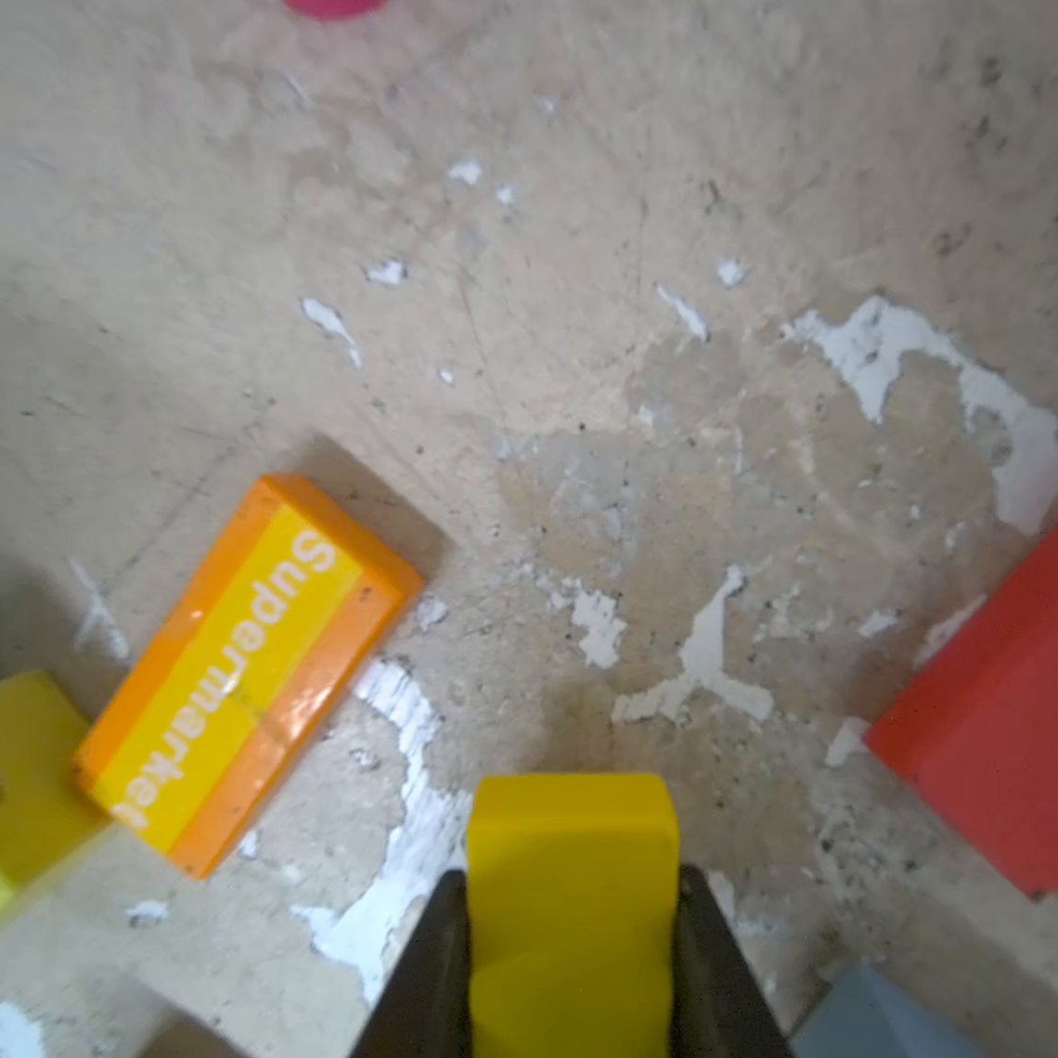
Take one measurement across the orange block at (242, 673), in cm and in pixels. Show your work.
Actual size ≈ 2.8 cm
Edges: (167, 619), (318, 729)
Apparent size = √((318 - 167)² + (729 - 619)²) = 187 px
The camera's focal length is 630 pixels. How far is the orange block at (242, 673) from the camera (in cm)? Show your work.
Depth = focal length · actual size / apparent size = 630 · 2.8 / 187 = 9.4 cm
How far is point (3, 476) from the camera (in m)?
0.112
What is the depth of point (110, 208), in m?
0.106
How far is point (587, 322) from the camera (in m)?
0.105
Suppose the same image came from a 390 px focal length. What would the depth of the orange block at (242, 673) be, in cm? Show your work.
Depth = focal length · actual size / apparent size = 390 · 2.8 / 187 = 5.8 cm
